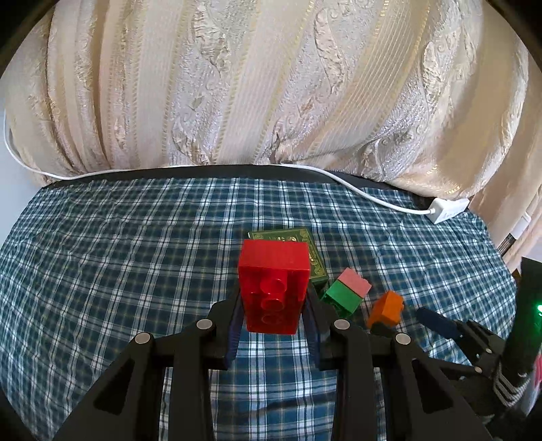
How far is the cream curtain located at column 271, row 85 located from the point at column 292, row 379? approx. 356 millimetres
Say the depth of the point at column 99, row 296. approx. 164 millimetres
Quick one: depth of the red brick located at column 273, row 285? approx. 93 millimetres
What's the range from the camera to the cream curtain located at column 271, row 85? approx. 255 millimetres
How far away from the viewer does the point at column 292, row 379 sit? approx. 142 millimetres
400 millimetres — is the point at column 149, row 84 closer than that to the camera? (yes/no) yes
In terms of depth, which comes first from the camera: the point at column 165, row 176 or the point at column 356, row 238? the point at column 356, row 238
Range to the point at column 146, row 73? approx. 199 millimetres
